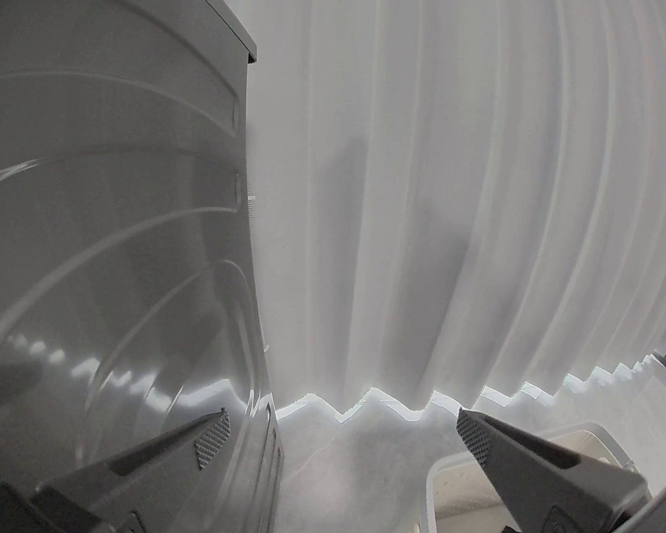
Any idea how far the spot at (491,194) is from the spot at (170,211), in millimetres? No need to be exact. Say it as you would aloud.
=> five hundred thirteen millimetres
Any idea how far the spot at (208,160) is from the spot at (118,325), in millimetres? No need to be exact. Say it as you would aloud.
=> one hundred fifty-one millimetres
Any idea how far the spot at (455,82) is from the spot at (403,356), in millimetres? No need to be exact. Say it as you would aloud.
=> six hundred sixty-four millimetres
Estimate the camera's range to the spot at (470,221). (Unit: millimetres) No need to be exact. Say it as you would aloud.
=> four hundred forty-nine millimetres
